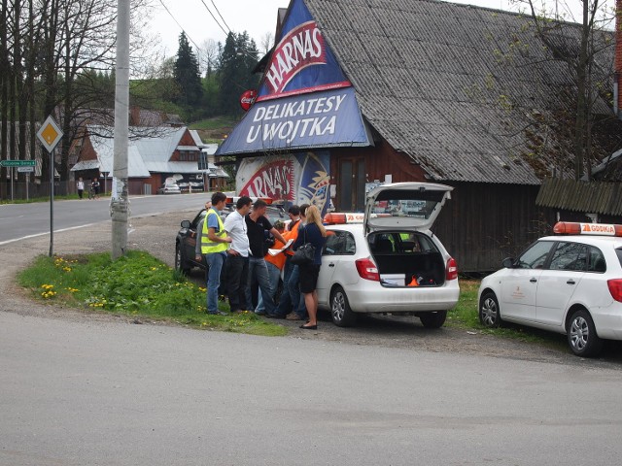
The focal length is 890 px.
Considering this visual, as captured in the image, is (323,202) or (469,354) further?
(323,202)

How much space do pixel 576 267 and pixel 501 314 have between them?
2.00 meters

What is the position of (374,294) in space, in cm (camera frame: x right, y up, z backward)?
(94, -91, -1309)

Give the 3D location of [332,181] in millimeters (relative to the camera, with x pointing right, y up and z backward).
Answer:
(598, 1421, -24266)

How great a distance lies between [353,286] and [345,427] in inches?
239

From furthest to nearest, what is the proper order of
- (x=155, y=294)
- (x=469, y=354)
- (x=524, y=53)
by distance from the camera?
(x=524, y=53) → (x=155, y=294) → (x=469, y=354)

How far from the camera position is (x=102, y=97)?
5131cm

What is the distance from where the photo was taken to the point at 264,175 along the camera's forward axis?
89.5 ft

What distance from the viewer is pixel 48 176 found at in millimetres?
64250

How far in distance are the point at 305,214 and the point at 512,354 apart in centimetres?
400

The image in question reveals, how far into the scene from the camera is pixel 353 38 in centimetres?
2462

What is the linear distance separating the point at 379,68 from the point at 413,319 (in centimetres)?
1074

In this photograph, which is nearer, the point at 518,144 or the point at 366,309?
the point at 366,309

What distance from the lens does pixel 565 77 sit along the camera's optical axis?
1089 inches

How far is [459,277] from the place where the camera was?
22688 millimetres

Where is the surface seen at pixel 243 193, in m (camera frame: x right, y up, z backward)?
(-2.14, 1.25, -28.14)

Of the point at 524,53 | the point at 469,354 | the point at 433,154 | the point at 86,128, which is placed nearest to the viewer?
the point at 469,354

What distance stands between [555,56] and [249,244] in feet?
45.9

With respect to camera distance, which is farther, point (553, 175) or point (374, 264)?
point (553, 175)

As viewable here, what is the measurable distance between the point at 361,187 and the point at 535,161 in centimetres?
470

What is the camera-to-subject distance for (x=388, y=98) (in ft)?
76.3

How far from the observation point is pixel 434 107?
78.6 feet

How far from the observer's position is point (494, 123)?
2447 centimetres
